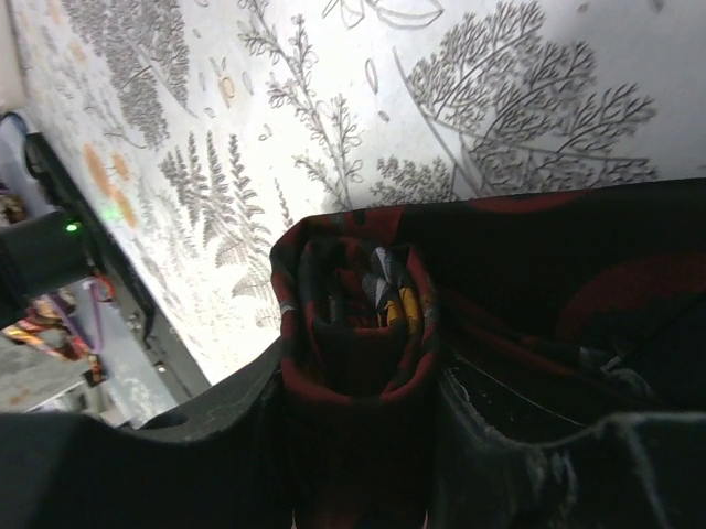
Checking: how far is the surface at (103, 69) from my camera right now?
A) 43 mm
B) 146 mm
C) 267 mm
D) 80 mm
C)
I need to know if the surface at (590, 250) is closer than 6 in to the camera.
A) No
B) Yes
B)
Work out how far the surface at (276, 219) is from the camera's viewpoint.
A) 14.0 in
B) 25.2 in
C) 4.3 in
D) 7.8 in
D)
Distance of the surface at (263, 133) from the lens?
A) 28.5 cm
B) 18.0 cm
B)
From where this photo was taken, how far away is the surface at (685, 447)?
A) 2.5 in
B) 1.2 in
B)
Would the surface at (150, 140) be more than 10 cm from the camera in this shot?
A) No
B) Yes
B)
